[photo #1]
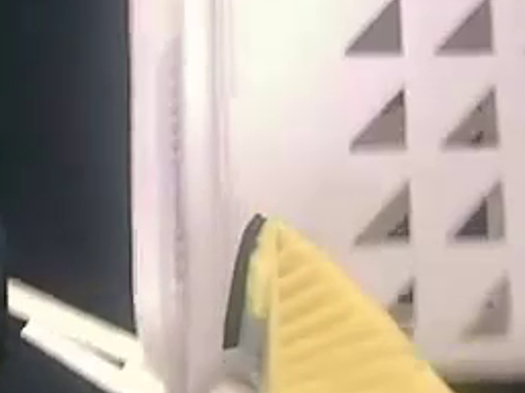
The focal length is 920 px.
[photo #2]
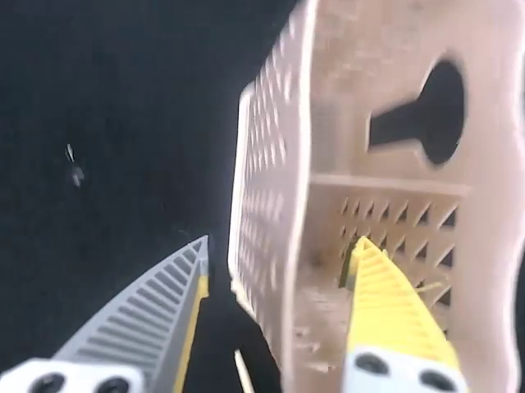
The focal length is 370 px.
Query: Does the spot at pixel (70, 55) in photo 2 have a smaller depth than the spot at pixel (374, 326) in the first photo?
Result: No.
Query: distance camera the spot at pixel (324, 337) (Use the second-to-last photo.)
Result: Around 4.4in.
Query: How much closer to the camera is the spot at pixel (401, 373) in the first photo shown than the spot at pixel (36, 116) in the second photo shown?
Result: 5.0in.
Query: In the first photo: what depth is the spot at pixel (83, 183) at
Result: Around 8.4in.
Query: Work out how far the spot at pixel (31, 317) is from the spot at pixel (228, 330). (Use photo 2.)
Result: Around 5.0in.
